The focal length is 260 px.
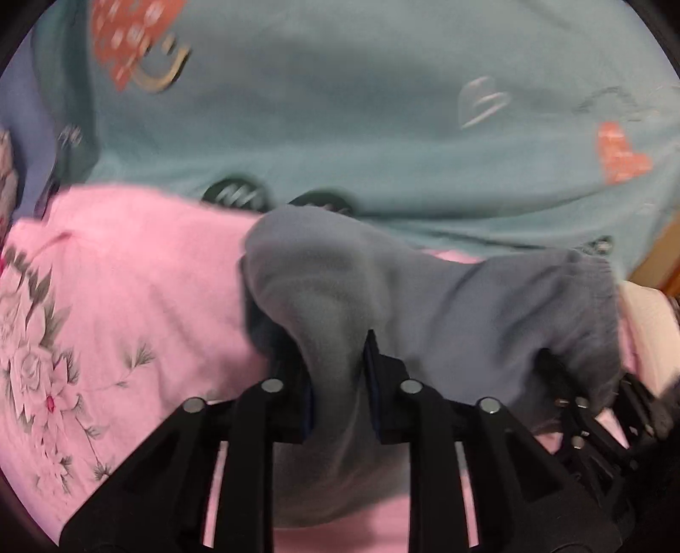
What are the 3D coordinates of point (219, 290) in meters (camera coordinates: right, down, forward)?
(-0.086, 0.014, 0.174)

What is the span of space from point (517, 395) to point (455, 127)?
0.216 metres

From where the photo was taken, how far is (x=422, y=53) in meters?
0.139

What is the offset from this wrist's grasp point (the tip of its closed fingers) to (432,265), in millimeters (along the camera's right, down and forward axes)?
(61, -38, 36)

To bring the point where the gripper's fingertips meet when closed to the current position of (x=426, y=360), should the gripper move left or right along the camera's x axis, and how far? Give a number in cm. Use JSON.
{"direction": "right", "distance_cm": 5.1}

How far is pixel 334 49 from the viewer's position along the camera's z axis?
0.458ft

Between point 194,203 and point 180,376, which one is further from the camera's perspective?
point 194,203

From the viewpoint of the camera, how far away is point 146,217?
172 millimetres

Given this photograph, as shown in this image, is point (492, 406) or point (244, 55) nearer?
point (492, 406)

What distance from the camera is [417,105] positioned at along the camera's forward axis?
0.174 m

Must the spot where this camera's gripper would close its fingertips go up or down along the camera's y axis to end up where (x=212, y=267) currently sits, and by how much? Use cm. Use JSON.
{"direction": "up", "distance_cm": 3.7}

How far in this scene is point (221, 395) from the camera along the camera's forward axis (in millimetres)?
135

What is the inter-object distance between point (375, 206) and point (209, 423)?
0.644 feet

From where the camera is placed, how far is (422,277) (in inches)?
6.26

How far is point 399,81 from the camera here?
0.159 m

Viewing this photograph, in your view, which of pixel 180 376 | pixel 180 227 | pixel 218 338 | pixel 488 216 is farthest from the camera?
pixel 488 216

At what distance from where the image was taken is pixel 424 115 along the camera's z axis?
0.590ft

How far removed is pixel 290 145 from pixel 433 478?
23.4cm

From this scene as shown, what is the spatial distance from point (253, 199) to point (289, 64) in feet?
0.382

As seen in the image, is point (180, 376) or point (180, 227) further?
point (180, 227)

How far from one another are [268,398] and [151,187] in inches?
9.58

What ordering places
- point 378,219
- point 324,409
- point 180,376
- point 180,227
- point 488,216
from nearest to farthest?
point 324,409 < point 180,376 < point 180,227 < point 378,219 < point 488,216

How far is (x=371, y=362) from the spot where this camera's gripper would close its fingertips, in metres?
0.036

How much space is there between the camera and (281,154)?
20.9cm

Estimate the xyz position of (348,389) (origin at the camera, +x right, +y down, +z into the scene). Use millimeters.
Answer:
(4, 51, 105)

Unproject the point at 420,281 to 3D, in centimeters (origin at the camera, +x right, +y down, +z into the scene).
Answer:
(5.0, 0.7, 15.7)

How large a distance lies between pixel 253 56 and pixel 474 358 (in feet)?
0.878
